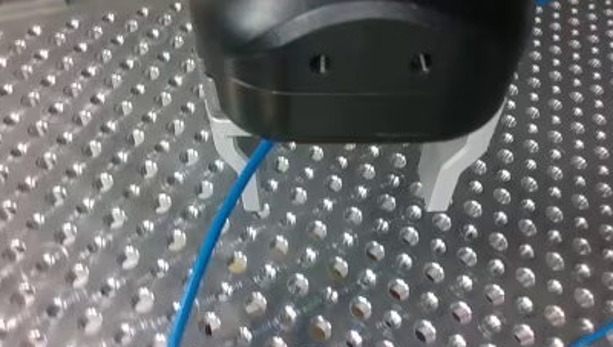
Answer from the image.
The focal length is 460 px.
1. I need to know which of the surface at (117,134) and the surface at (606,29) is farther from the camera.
the surface at (606,29)
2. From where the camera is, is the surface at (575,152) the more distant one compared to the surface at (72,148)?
yes
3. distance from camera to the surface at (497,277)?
approx. 21.5 cm
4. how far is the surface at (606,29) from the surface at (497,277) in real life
approx. 24.5 cm
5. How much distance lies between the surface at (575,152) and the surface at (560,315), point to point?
approx. 10.5 cm
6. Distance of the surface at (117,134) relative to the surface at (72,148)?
approx. 2.1 cm
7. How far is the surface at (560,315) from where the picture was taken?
approx. 20.9 cm
